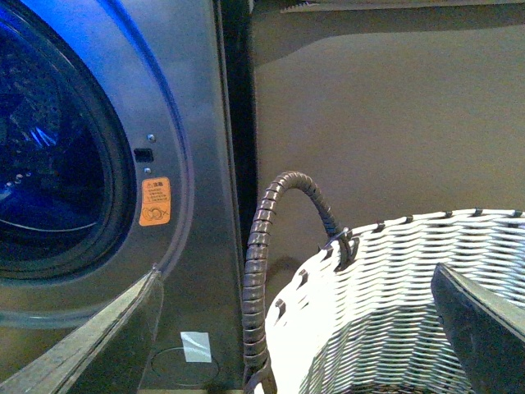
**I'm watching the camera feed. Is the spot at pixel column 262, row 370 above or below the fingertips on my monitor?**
below

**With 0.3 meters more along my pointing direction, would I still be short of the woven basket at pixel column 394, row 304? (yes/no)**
no

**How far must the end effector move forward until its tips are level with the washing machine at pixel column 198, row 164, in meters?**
0.236

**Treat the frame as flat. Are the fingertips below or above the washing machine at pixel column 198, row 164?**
below

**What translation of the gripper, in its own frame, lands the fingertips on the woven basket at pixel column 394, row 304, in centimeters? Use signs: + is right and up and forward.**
+13.5, -20.7, +17.6

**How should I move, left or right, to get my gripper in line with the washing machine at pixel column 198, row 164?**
left

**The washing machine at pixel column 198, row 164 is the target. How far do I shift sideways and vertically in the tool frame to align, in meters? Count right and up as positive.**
-0.076, -0.067

